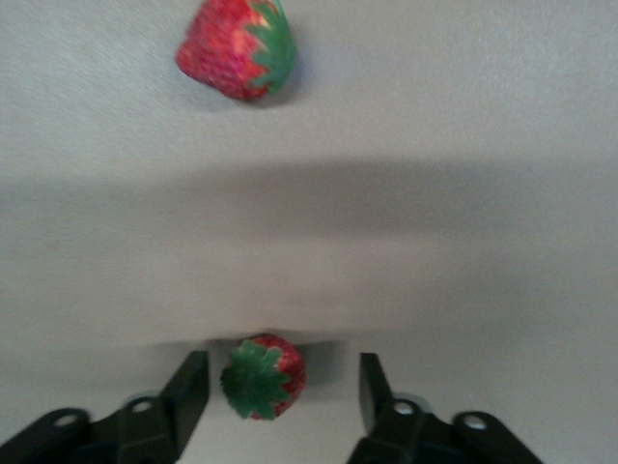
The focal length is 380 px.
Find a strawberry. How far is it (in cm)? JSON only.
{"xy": [237, 48], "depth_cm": 10.9}
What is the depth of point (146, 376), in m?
0.16
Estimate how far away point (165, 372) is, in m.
0.16
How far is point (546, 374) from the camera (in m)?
0.18
